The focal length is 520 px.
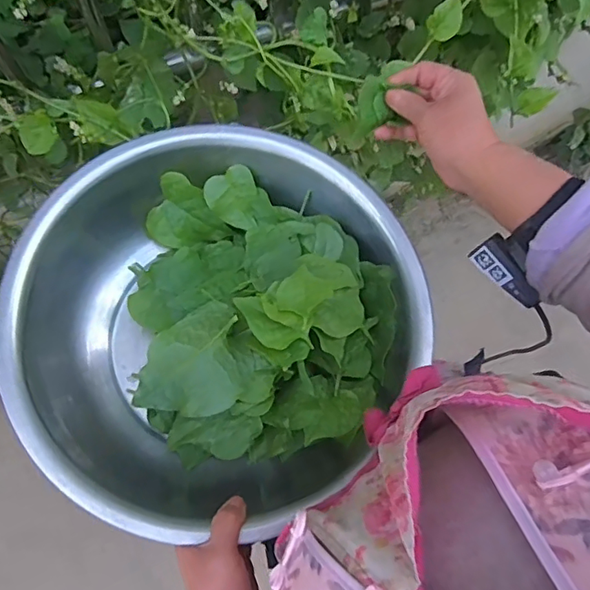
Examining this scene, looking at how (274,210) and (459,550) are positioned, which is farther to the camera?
(274,210)

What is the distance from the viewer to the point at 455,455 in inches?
11.94

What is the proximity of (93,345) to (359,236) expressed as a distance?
0.937ft

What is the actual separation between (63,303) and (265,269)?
19.8cm

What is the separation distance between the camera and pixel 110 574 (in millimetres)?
1406

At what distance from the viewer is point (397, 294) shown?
48.4cm

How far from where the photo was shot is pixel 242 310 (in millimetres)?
440

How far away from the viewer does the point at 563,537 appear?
22.2cm

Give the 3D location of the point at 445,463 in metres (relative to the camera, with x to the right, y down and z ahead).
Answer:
(0.087, 0.098, 0.301)

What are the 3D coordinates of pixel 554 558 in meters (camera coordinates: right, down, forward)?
(0.108, 0.110, 0.217)

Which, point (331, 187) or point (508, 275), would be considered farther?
point (331, 187)

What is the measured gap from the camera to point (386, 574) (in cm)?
24.4

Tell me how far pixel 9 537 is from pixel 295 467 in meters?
1.171

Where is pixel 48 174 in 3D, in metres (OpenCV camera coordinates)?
(-0.324, -0.158, 0.671)

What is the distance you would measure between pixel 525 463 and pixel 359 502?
0.311ft

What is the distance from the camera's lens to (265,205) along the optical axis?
1.743 ft

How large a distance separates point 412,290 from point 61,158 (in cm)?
49.2

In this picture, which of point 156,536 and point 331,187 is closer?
point 156,536

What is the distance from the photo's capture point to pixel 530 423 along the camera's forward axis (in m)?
0.272

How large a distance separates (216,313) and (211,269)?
0.074 metres

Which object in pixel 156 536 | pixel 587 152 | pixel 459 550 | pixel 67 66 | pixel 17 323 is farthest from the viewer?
pixel 587 152

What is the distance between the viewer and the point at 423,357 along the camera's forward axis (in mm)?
448

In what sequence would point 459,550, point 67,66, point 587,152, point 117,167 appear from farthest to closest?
1. point 587,152
2. point 67,66
3. point 117,167
4. point 459,550
